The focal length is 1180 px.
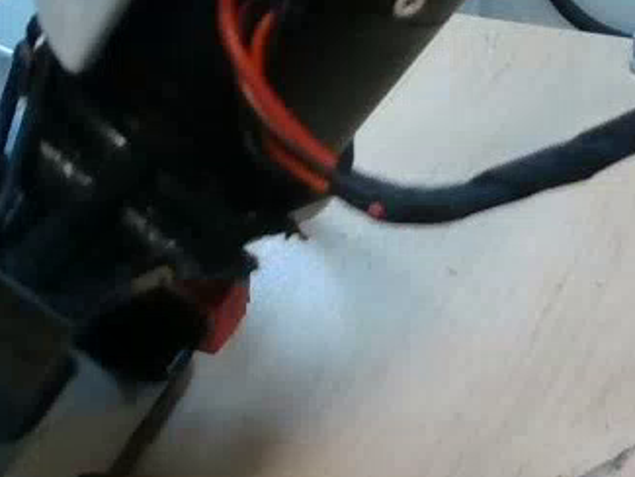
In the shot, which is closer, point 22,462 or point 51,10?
point 51,10

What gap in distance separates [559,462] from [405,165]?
7.55 inches

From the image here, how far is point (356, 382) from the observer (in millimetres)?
446

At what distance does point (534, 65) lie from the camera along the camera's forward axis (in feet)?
2.038

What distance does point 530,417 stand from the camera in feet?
1.399

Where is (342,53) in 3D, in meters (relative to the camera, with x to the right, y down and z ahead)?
(0.004, -0.032, 0.209)

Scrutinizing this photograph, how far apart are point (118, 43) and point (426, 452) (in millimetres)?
244

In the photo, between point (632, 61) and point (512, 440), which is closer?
point (512, 440)

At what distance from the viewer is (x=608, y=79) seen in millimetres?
607

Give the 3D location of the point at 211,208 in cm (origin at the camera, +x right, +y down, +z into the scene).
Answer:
(-1.9, -0.5, 21.8)

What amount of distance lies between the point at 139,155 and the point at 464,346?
0.265m

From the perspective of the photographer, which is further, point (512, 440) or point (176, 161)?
point (512, 440)

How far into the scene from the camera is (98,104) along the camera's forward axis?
0.708 ft

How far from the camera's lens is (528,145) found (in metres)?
0.564

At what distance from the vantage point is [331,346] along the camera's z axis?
46.2cm

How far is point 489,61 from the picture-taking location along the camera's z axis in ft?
2.058

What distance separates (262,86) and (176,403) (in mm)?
264

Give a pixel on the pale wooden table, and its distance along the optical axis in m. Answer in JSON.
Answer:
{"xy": [518, 356], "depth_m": 0.452}
